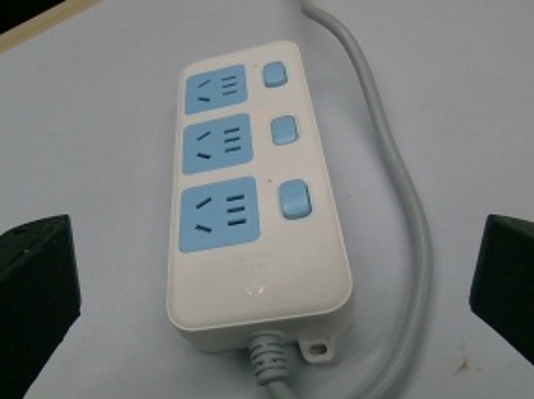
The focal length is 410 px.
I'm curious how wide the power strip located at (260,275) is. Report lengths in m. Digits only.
0.07

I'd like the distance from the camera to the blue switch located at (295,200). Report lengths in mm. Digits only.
165

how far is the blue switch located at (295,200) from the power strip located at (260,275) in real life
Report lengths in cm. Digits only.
3

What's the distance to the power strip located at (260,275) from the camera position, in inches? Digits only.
6

